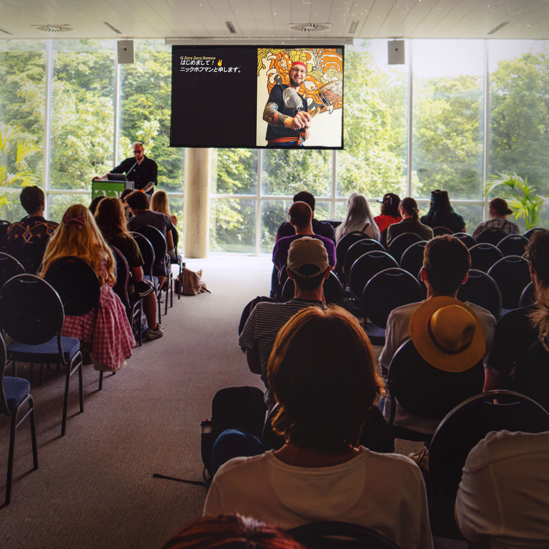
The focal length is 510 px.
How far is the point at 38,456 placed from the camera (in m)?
2.68

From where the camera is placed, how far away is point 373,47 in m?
9.80

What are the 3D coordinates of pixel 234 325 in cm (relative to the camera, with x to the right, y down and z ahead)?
(-43, 55, 544)

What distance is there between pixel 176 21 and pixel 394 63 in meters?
4.02

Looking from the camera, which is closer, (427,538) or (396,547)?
(396,547)

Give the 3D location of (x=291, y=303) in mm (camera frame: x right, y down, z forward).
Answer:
(73, 123, 2205)

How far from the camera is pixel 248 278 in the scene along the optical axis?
820cm

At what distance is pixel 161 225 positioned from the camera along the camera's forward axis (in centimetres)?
563

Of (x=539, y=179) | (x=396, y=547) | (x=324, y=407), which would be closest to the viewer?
(x=396, y=547)

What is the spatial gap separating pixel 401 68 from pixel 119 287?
26.5 ft

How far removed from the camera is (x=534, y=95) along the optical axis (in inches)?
387

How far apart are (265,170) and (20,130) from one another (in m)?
5.21

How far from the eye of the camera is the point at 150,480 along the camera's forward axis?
249 centimetres

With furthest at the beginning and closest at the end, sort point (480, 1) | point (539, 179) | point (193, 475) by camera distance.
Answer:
point (539, 179)
point (480, 1)
point (193, 475)

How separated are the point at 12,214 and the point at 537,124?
10.9 metres

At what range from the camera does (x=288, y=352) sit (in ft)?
3.44

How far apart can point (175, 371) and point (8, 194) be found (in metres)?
8.67

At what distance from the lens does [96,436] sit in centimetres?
291

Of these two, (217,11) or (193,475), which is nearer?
(193,475)

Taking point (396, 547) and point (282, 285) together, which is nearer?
point (396, 547)

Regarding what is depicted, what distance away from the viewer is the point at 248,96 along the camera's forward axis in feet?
29.8

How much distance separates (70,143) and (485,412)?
10.9 metres

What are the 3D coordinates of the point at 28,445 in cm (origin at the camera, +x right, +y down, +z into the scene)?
(-133, 93, 277)
